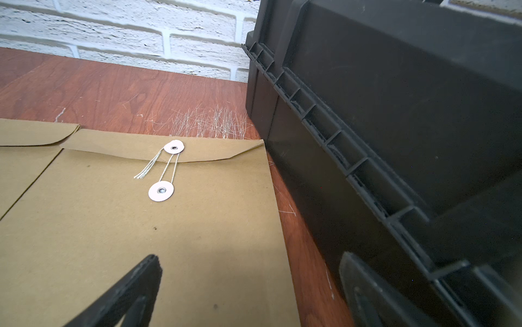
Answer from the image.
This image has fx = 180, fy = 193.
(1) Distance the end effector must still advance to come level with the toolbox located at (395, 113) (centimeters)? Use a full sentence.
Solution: The remaining forward travel before the fingers are even with the toolbox located at (395, 113) is 3.6 centimeters.
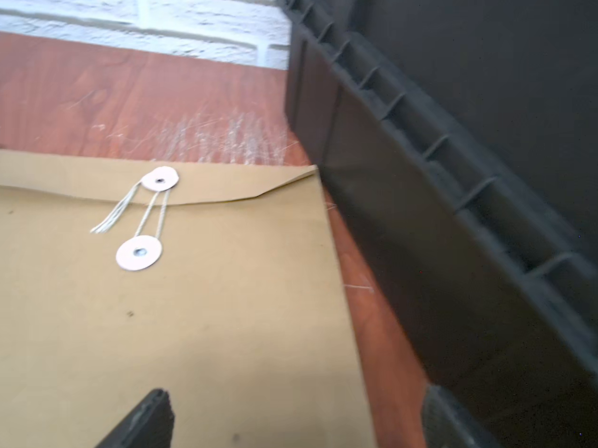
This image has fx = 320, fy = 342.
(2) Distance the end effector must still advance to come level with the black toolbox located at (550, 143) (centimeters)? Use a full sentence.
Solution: The remaining forward travel before the fingers are even with the black toolbox located at (550, 143) is 3.8 centimeters.
